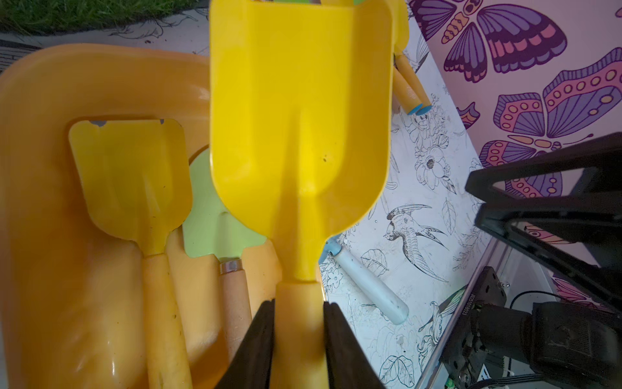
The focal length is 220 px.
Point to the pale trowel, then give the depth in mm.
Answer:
(214, 218), 194 mm

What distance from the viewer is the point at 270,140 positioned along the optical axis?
9.1 centimetres

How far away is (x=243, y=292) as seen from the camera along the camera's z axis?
0.182 meters

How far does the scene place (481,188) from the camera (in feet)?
0.473

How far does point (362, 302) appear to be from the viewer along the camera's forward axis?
0.867ft

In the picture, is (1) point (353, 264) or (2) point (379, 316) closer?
(1) point (353, 264)

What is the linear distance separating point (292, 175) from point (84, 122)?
0.158 metres

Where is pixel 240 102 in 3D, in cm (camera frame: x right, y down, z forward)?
(-2.4, -3.3, 8.6)

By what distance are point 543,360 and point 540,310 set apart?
5.6 cm

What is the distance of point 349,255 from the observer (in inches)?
9.66

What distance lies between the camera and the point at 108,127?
15.5 centimetres

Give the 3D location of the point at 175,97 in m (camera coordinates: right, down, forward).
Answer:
(-0.100, -0.070, 0.175)

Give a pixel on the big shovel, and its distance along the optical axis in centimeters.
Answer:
(299, 118), 9.2 centimeters

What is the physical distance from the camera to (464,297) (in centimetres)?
35.5

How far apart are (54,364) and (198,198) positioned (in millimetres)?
122

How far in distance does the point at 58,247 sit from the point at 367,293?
0.864ft

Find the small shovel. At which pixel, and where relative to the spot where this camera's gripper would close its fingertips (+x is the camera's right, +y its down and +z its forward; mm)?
(131, 175), offset (-125, -61, 66)

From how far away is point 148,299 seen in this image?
0.504 feet

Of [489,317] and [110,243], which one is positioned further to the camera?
[489,317]

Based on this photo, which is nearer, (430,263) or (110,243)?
(110,243)
